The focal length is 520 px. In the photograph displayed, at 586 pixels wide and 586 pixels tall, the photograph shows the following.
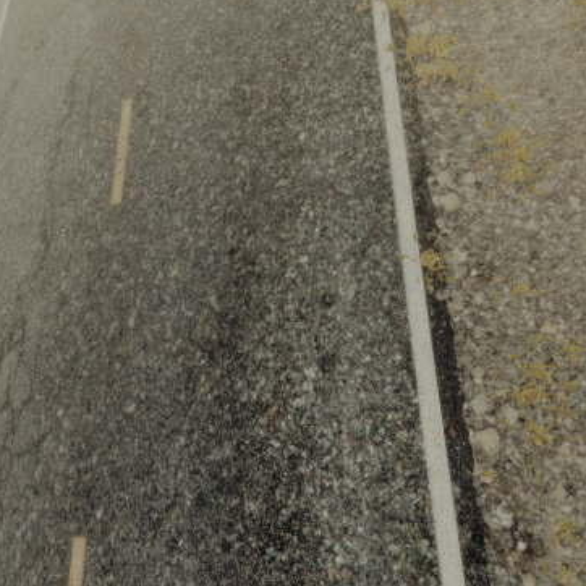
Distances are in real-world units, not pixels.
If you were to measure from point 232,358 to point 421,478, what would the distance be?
2135mm

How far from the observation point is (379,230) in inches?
210

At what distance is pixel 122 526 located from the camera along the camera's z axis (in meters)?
5.01

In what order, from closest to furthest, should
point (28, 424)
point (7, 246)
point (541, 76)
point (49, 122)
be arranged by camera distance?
point (541, 76), point (28, 424), point (7, 246), point (49, 122)

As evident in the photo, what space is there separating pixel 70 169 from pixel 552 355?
660 centimetres

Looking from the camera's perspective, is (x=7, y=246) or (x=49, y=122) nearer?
(x=7, y=246)

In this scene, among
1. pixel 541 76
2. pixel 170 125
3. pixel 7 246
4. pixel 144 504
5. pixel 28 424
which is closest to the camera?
pixel 144 504

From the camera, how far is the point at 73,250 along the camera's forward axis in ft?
22.2

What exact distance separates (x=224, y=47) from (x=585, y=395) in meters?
5.98

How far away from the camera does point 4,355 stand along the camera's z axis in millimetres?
6578

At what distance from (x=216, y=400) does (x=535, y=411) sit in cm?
288

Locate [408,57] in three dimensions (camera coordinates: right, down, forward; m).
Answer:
(1.27, -2.63, 6.09)

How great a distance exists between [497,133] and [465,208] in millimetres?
871

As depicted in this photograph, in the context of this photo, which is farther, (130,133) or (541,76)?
(130,133)

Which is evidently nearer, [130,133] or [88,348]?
[88,348]

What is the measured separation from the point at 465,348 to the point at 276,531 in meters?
2.35

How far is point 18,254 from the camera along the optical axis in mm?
7217

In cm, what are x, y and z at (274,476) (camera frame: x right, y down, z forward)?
(-19, 171, 470)

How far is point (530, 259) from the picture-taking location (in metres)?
4.88

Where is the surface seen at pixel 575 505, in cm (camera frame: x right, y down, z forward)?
(213, 163, 406)

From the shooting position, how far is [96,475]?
5.34 meters

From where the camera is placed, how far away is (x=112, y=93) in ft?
25.3

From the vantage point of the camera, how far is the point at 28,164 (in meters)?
7.94
